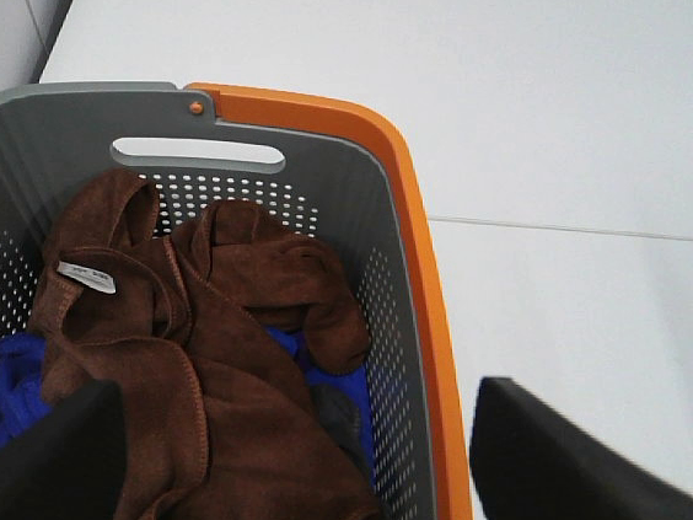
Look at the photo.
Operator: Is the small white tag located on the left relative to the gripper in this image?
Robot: yes
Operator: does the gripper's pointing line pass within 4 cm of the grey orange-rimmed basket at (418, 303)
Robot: no
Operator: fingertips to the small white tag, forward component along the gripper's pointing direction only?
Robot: 23.3 cm
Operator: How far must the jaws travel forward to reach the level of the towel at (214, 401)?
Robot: 20.3 cm
